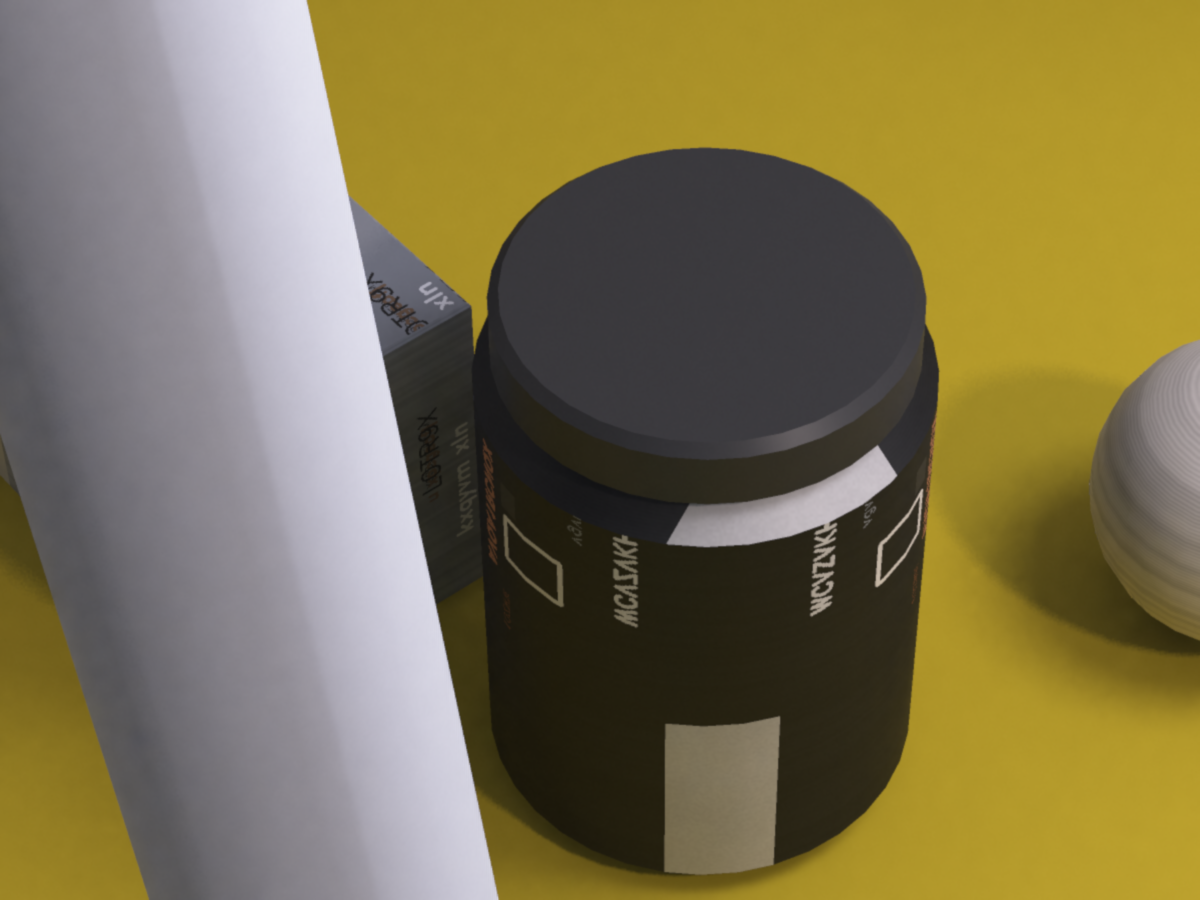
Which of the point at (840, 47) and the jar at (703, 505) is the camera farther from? point at (840, 47)
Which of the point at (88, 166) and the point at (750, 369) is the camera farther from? point at (750, 369)
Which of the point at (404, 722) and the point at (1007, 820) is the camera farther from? point at (1007, 820)
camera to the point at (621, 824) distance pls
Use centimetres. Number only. 63.8
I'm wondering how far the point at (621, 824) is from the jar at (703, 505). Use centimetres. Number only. 8.8
